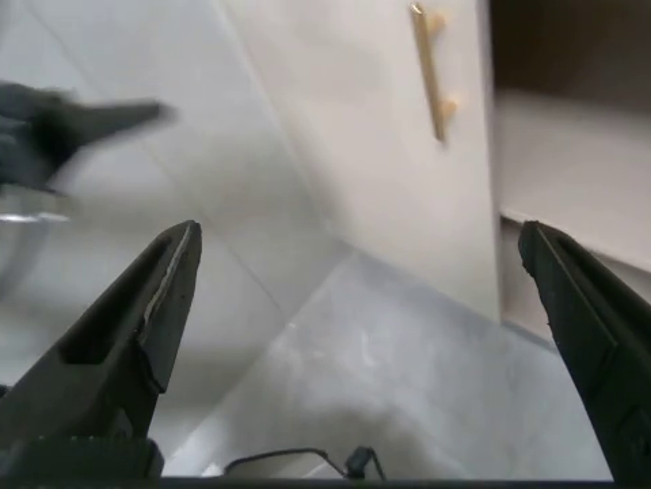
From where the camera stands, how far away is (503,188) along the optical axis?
59.7 centimetres

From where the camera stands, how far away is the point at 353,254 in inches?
44.40

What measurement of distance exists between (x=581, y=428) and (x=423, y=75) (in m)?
0.666

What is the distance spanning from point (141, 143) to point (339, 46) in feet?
1.095

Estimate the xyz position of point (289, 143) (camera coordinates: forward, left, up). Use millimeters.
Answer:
(829, 67, 189)

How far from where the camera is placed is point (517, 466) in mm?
748

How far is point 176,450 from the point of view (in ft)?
3.287

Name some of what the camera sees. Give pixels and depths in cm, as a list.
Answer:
- brass handle (430,68): 42.3 cm
- cabinet shelf (631,177): 54.8 cm

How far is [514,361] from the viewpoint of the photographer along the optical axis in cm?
84.8

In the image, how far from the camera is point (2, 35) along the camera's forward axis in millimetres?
508

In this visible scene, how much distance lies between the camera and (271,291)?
3.256ft

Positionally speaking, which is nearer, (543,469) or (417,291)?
(543,469)

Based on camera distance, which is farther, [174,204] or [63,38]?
[174,204]

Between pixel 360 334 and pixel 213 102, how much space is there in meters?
0.575

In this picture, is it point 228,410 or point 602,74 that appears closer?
point 602,74

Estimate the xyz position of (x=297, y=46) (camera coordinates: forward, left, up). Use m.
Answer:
(0.572, 0.036, 0.255)

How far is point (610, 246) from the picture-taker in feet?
1.647

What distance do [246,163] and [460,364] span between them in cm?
56.8
